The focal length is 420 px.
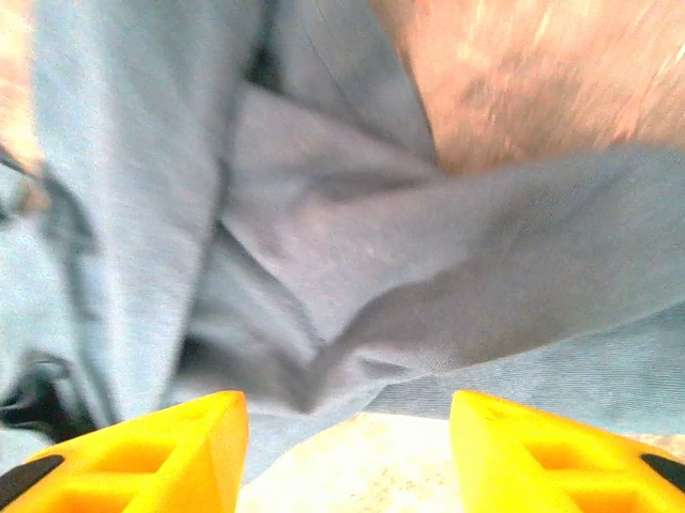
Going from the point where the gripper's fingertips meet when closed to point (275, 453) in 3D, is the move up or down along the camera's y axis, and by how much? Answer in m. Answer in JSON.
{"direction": "down", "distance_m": 0.060}

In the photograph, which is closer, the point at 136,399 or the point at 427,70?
the point at 427,70

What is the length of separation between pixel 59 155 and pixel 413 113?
0.161 metres

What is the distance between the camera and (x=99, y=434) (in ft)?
0.233

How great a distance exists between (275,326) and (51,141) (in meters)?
0.130

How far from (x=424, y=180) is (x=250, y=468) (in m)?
0.166

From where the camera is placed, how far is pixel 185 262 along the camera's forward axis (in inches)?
5.83

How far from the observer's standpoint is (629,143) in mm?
111

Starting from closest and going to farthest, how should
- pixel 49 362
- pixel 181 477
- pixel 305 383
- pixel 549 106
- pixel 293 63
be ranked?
pixel 181 477, pixel 549 106, pixel 293 63, pixel 305 383, pixel 49 362

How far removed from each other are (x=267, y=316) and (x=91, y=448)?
0.358ft

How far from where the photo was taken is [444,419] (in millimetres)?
155

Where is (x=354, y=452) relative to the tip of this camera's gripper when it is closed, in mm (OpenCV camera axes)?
(3, 53, 90)

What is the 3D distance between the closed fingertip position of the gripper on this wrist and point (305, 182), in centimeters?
8.0

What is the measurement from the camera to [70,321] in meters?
0.195

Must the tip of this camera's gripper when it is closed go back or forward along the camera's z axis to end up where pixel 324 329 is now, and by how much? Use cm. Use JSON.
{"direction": "forward", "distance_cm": 6.5}

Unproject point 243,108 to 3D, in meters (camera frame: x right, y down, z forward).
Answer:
(-0.035, -0.048, 0.139)

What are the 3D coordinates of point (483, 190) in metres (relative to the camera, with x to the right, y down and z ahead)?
(0.037, -0.017, 0.114)

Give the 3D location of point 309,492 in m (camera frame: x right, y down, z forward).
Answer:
(-0.018, 0.117, 0.203)

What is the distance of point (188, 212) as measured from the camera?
0.470 ft

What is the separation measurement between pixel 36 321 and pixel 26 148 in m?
0.084

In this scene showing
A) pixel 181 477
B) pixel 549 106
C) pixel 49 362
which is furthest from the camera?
pixel 49 362

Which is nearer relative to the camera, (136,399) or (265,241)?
(265,241)

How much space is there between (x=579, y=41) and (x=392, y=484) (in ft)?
0.586

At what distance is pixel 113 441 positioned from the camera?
69 mm

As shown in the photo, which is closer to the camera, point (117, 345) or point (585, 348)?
point (585, 348)

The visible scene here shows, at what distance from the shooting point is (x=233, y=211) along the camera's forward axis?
152mm

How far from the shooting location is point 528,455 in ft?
0.208
